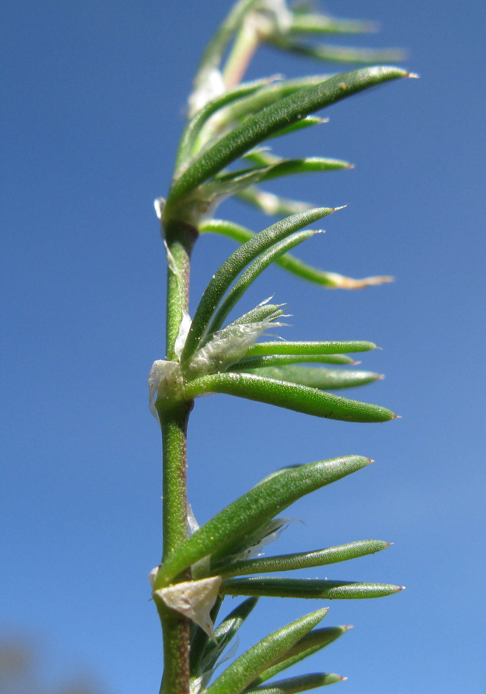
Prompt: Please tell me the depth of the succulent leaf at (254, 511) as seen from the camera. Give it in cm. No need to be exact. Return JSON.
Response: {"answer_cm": 4}

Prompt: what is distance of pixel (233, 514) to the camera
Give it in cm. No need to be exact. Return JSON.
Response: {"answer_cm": 4}

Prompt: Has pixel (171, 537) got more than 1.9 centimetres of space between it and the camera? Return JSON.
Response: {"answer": true}

